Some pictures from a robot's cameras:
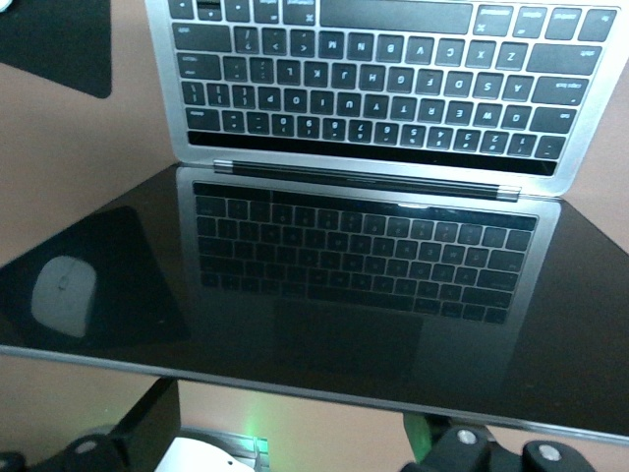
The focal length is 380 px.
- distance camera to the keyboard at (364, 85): 25.6 cm
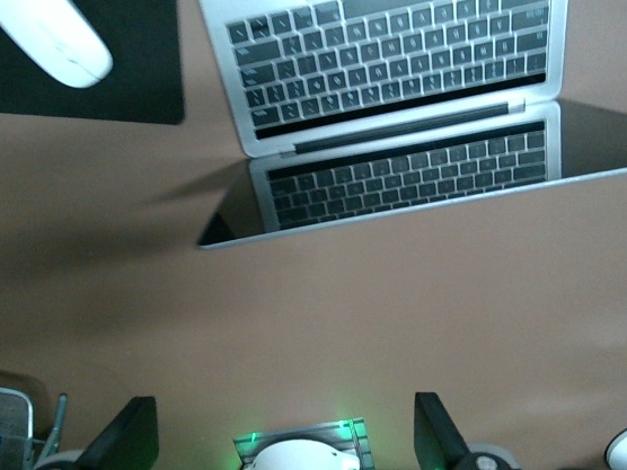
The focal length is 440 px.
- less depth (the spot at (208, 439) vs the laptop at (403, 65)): the laptop at (403, 65)
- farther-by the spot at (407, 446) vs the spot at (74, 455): 54.1 cm
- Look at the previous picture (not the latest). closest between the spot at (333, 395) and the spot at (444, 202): the spot at (333, 395)
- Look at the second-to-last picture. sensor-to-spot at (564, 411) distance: 11.4 cm
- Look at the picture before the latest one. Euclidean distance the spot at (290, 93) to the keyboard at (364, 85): 5.1 cm
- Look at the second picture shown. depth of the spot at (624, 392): 60.6 cm
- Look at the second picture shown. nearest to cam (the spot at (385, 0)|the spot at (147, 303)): the spot at (385, 0)
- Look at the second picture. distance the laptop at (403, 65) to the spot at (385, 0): 5.5 cm
